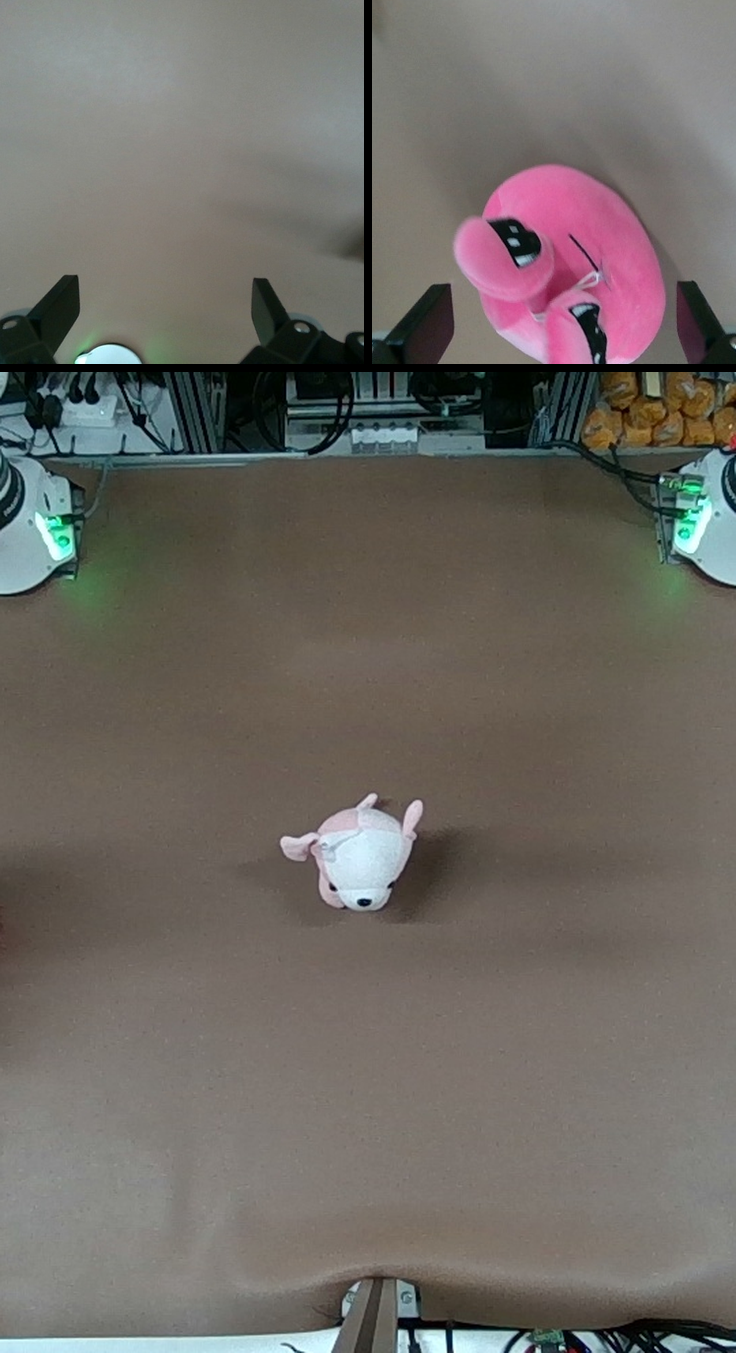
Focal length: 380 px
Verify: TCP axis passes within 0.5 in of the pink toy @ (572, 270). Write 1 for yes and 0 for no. 0
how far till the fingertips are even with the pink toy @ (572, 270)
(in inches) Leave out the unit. 3.6
